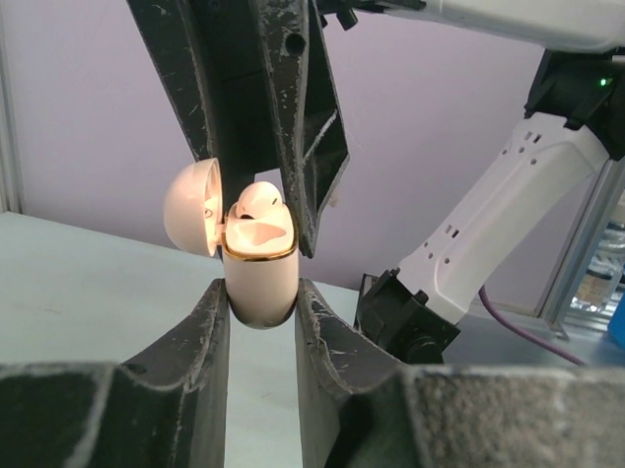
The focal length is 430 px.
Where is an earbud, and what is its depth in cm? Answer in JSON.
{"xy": [260, 197], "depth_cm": 12.9}
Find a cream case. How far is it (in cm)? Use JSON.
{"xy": [251, 231], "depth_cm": 12.4}
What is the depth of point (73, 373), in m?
0.034
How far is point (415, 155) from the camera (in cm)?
65.9
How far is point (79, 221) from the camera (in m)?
0.855
